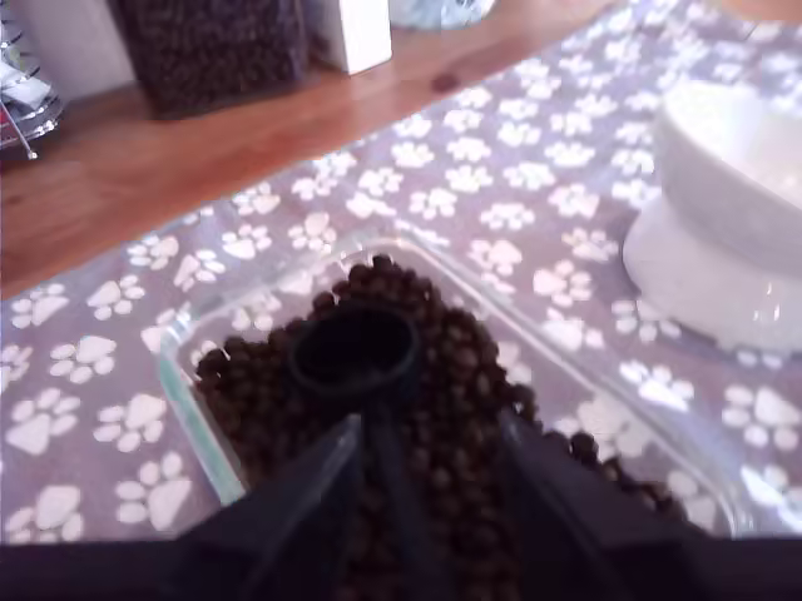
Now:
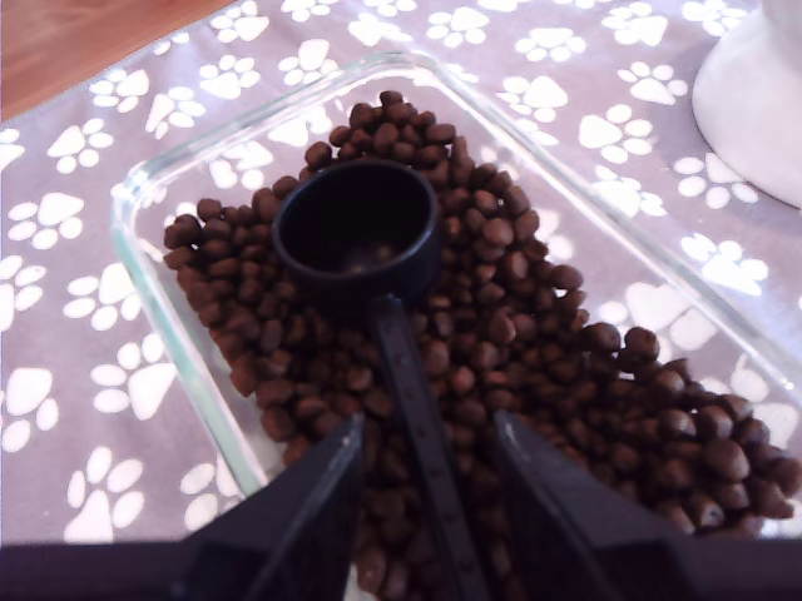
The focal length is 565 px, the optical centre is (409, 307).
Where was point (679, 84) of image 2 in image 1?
[611, 245]
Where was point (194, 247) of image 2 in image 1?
[219, 375]
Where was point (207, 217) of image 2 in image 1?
[232, 351]
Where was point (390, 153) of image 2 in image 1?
[380, 299]
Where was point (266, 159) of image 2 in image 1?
[276, 306]
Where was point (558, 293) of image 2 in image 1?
[517, 407]
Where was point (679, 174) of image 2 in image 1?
[616, 314]
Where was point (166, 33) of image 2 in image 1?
[194, 208]
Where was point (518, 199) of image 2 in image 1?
[481, 334]
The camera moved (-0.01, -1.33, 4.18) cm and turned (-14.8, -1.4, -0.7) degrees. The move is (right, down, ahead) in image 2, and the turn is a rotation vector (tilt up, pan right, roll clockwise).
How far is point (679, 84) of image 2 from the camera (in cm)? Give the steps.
In image 1: (611, 245)
Lens distortion: small
Corrected for the turn = (611, 245) rotated by (14.8, 1.4, 0.7) degrees = (642, 91)
Shift in x = 642 - 679 = -37 px
Pixels from centre = 642 - 409 = 233 px
Depth = (focal length × move right - pixels from centre × move ahead) / shift = (565 × (-0.01) - 233 × 4.18) / (-37) = (-5.65 - 973.94) / (-37) = -979.59 / (-37) = 26.5 cm
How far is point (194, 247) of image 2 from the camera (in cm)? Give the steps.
In image 1: (219, 375)
Lens distortion: small
Corrected for the turn = (219, 375) rotated by (14.8, 1.4, 0.7) degrees = (234, 226)
Shift in x = 234 - 194 = 40 px
Pixels from centre = 234 - 409 = -175 px
Depth = (focal length × move right - pixels from centre × move ahead) / shift = (565 × (-0.01) - (-175) × 4.18) / 40 = (-5.65 - (-731.5)) / 40 = 725.85 / 40 = 18.1 cm
